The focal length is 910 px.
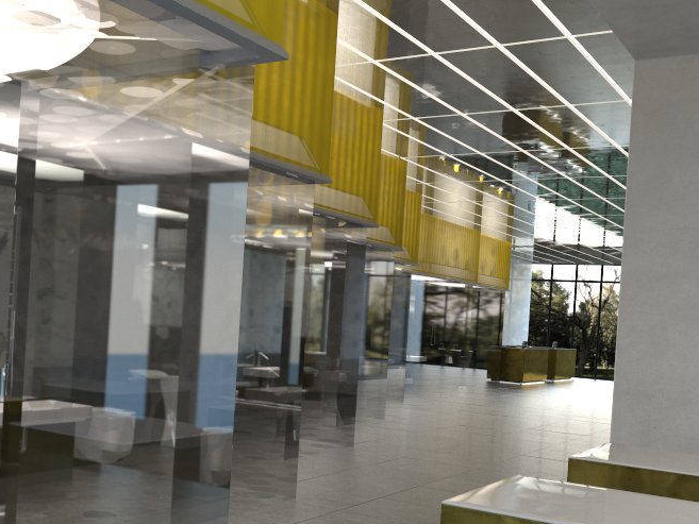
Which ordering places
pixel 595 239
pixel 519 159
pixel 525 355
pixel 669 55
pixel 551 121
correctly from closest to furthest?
1. pixel 669 55
2. pixel 551 121
3. pixel 519 159
4. pixel 595 239
5. pixel 525 355

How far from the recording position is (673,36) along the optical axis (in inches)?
415

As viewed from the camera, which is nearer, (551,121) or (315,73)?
(315,73)

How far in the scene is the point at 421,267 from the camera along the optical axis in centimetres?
3101

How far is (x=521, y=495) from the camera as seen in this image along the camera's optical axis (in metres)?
6.05

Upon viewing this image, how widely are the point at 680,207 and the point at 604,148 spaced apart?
28.3 ft

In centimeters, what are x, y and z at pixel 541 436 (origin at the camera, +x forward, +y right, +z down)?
(2041, 395, 374)

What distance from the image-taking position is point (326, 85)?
11.2 m

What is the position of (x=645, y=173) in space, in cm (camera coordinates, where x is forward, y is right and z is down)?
(1126, 324, -97)

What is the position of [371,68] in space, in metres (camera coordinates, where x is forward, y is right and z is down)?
(13.82, 0.28, -2.81)

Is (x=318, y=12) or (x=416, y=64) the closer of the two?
(x=318, y=12)

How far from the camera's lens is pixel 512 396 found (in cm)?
3200

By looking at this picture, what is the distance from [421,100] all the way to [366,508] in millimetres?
7458

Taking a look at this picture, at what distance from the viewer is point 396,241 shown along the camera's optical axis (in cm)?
2114

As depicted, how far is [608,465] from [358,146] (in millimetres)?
8568

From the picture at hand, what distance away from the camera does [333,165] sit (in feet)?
48.8

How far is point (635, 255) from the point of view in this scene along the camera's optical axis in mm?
11215

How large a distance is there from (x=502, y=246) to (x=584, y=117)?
22.7 m

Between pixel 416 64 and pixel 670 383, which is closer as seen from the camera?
pixel 670 383

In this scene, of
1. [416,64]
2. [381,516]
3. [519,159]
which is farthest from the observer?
[519,159]

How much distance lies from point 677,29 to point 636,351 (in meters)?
3.47

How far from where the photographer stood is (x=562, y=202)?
27.5 meters

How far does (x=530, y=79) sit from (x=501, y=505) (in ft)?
32.0
